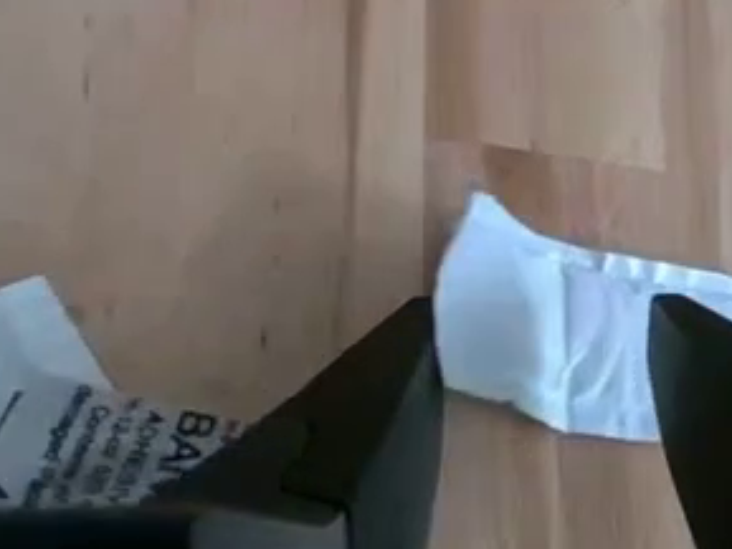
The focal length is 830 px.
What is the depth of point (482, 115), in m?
0.127
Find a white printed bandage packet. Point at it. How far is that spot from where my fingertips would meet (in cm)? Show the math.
Where the fingertips would meet: at (559, 324), depth ~ 10.9 cm
White printed bandage packet: at (540, 299), depth ~ 11.9 cm
Forward = object depth - fingertip depth = 11.9 - 10.9 = 1.0 cm
Right of the fingertips ~ -0.2 cm
Down from the fingertips ~ -0.2 cm
Total distance = sqrt(forward**2 + right**2 + down**2) = sqrt(1.0**2 + (-0.2)**2 + (-0.2)**2) = 1.0 cm
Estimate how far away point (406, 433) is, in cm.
7.6
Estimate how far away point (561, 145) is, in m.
0.132
